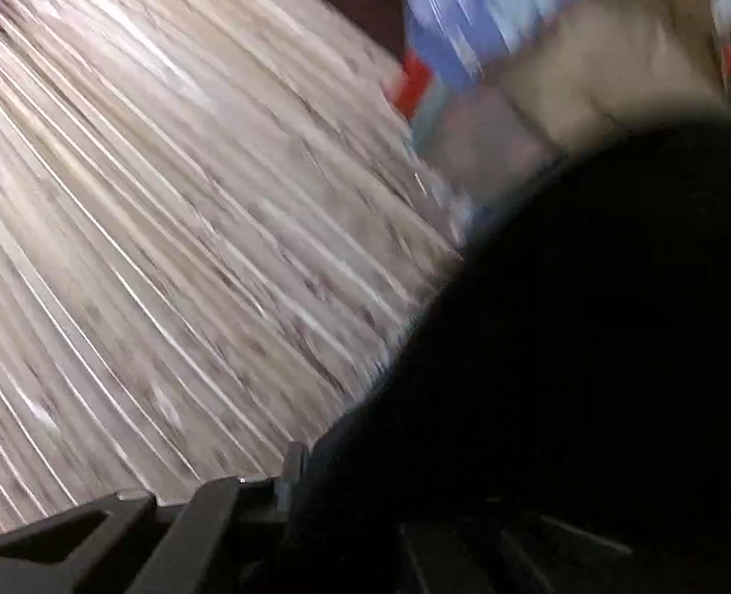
Depth to the curtain seen at [88, 235], please. Tell me briefly. 1.37m, roughly.
Tell me how far into the scene the surface at [320, 7] sits, measured from the camera. Answer in a sentence. I'd estimate 1.49m.
Please report the distance between the lens and the surface at [144, 437]. Tell me briefly. 1.34m or so.
